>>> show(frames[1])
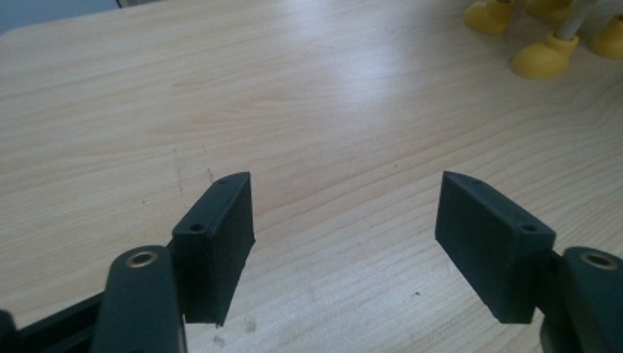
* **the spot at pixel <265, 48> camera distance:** 12.5 in
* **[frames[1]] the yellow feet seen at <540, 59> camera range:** 10.8 in
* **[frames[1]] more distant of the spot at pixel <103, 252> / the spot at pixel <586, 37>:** The spot at pixel <586, 37>
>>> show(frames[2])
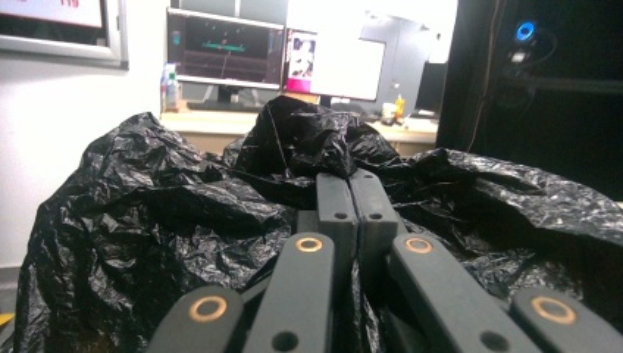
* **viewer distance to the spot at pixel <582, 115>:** 49.0 in
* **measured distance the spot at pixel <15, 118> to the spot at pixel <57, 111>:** 5.3 in
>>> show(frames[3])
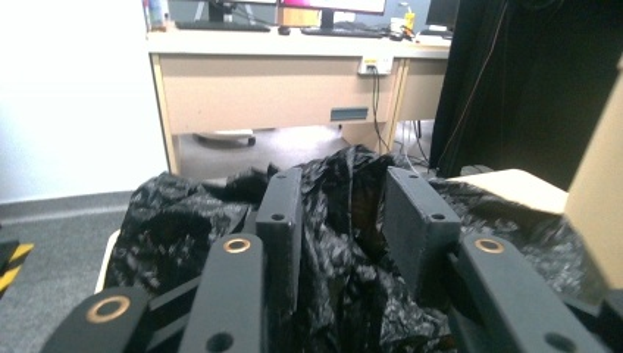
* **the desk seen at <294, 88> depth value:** 58.4 in
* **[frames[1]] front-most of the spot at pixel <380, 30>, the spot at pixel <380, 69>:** The spot at pixel <380, 69>
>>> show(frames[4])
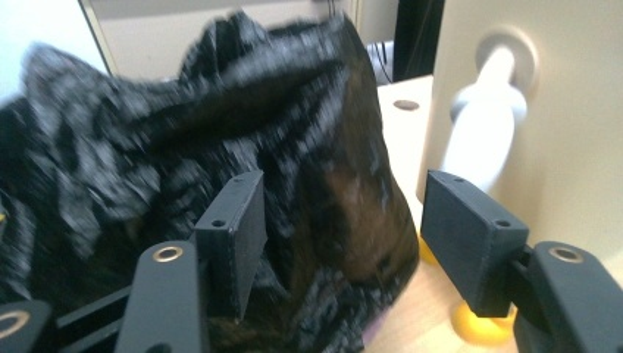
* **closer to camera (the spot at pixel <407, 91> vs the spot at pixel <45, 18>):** The spot at pixel <407, 91>
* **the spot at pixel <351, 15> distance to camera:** 62.7 in
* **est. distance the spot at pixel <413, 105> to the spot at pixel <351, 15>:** 47.5 in
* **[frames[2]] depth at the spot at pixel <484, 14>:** 52.3 in
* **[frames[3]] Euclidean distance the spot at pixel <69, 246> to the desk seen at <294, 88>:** 43.9 in
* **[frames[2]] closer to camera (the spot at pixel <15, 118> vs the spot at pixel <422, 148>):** The spot at pixel <15, 118>
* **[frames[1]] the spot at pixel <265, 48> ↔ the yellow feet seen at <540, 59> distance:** 9.8 in
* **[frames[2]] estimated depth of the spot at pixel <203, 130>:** 54.1 in
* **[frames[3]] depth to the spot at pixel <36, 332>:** 36.1 in
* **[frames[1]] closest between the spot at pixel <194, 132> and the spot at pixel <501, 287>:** The spot at pixel <501, 287>
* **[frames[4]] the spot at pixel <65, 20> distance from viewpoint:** 43.9 in
